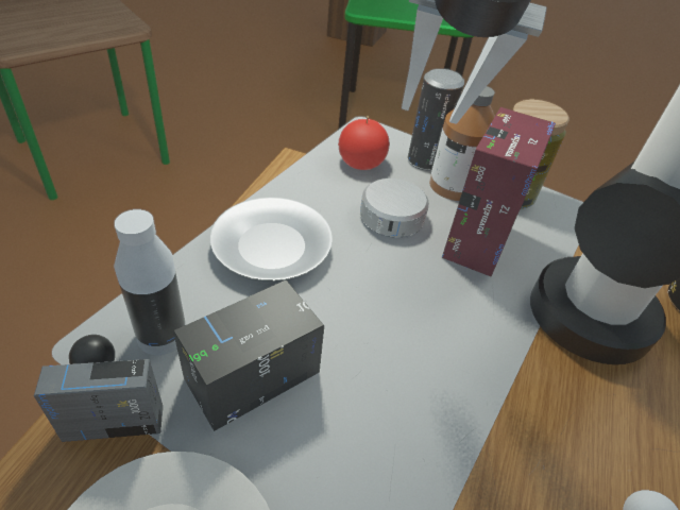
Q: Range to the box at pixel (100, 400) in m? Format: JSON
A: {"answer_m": 0.398}
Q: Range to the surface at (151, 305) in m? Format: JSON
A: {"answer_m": 0.453}
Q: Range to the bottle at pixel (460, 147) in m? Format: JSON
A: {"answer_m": 0.669}
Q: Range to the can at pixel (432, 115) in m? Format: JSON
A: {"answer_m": 0.706}
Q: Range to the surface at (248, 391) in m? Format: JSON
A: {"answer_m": 0.446}
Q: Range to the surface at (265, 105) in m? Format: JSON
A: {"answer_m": 2.142}
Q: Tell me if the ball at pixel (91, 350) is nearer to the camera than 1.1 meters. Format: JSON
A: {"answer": true}
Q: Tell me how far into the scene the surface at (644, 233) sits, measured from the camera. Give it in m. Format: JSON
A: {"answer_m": 0.449}
